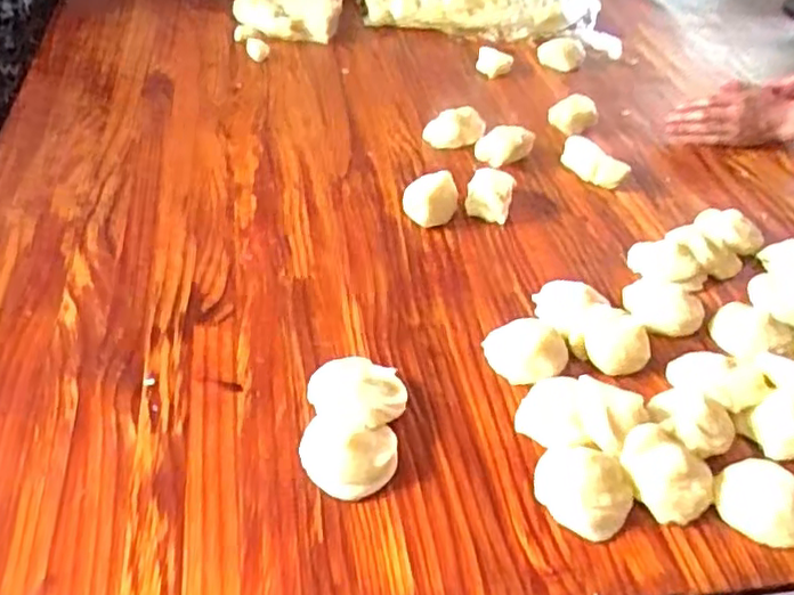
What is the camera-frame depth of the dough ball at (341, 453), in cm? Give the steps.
Edge pixels: (299, 457), (398, 457)
Physical size across the line of sight ≈ 8.3 cm
Size in pixels = 398 − 299 = 99 px
Focal length ≈ 740 px
Distance from the camera = focal length × physical size / size in pixels = 740 × 8.3 / 99 = 62.0 cm
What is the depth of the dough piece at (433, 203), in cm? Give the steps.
Edge pixels: (430, 173), (430, 228)
Physical size across the line of sight ≈ 6.8 cm
Size in pixels = 228 − 173 = 55 px
Distance from the camera = focal length × physical size / size in pixels = 740 × 6.8 / 55 = 91.5 cm
